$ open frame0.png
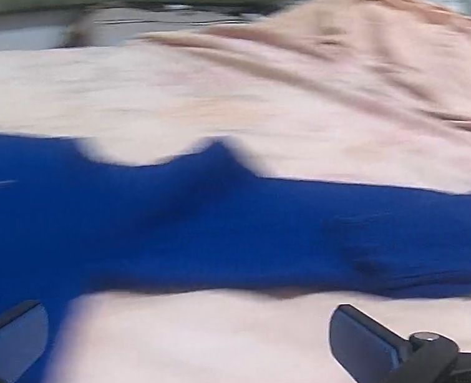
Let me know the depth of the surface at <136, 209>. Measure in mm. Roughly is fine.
I'd estimate 286 mm.
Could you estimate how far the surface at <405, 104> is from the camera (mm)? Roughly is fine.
486 mm or so.
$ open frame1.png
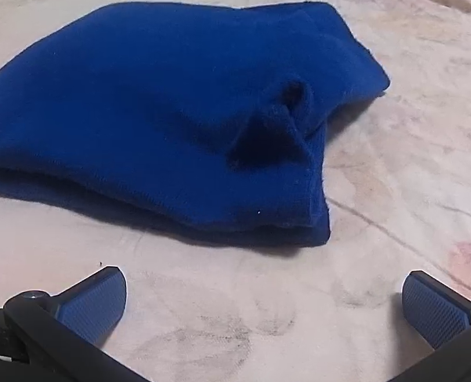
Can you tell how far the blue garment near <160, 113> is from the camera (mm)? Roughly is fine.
218 mm from the camera.
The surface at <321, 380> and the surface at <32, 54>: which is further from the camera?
That would be the surface at <32, 54>.
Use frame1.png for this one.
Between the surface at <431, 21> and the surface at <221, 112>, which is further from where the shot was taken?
My answer is the surface at <431, 21>.
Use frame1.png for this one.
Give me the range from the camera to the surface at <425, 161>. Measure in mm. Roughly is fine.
216 mm.
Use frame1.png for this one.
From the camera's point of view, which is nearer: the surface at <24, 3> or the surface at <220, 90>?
The surface at <220, 90> is closer.
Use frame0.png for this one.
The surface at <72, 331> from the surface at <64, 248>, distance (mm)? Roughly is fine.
Around 58 mm.
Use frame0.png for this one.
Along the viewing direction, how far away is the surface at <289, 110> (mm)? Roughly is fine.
About 489 mm.
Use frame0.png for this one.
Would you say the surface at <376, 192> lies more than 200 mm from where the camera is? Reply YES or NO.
YES
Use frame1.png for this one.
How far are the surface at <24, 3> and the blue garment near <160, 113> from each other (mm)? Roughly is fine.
That's roughly 464 mm.
